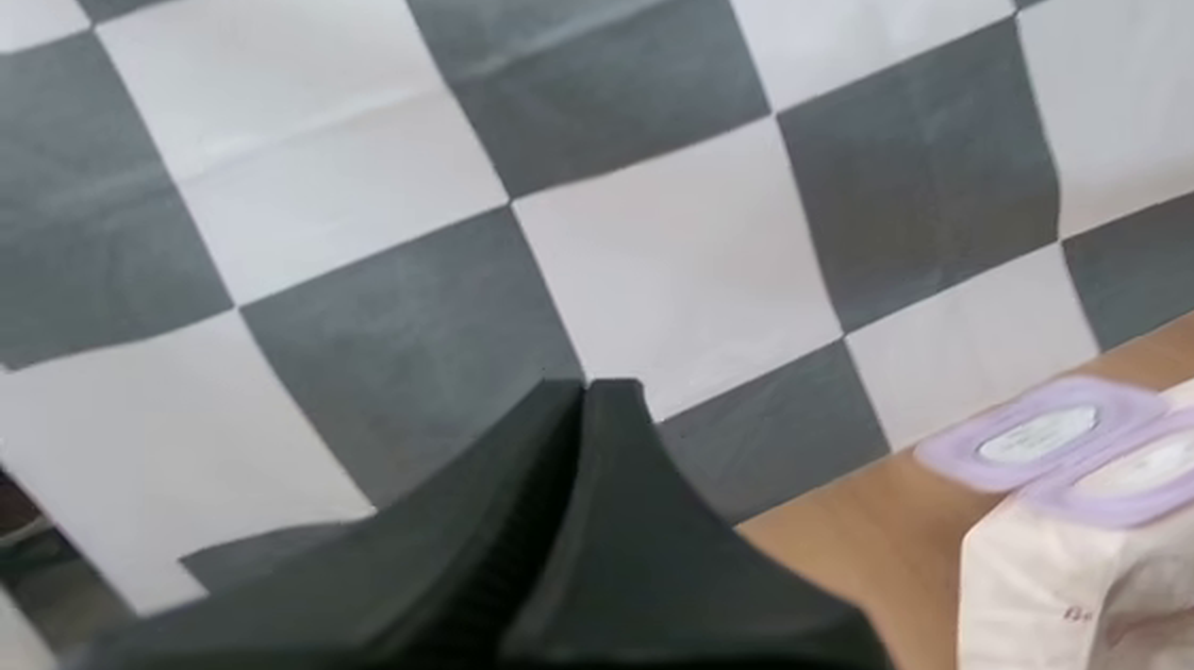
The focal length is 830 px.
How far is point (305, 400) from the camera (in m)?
0.461
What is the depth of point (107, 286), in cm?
42.9
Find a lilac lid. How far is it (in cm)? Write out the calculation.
Position in the image: (1067, 417)
Opposite edges: (947, 475), (1136, 387)
Size in the image = √((1136 − 947)² + (475 − 387)²) = 208 px
Actual size ≈ 9.7 cm
Depth = focal length × actual size ÷ size in the image = 830 × 9.7 ÷ 208 = 38.7 cm
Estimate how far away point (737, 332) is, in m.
0.508
